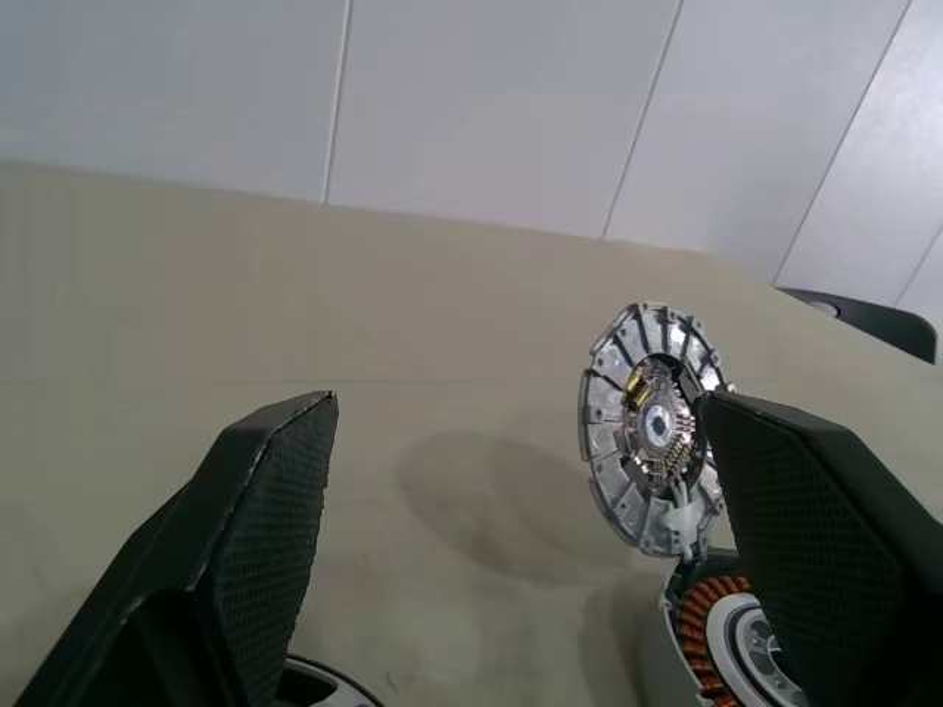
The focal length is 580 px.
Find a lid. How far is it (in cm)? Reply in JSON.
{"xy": [643, 441], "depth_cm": 20.9}
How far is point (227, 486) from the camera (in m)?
0.066
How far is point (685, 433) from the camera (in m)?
0.223
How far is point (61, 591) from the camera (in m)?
0.169
